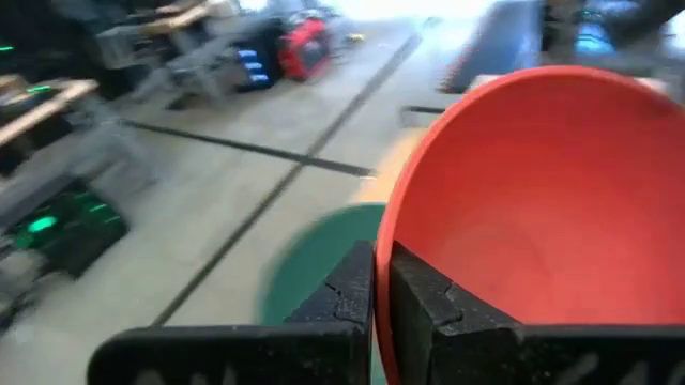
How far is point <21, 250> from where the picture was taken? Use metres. 1.98
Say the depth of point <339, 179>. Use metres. 2.05
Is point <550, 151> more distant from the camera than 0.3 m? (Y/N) N
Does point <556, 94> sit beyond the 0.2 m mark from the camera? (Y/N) N
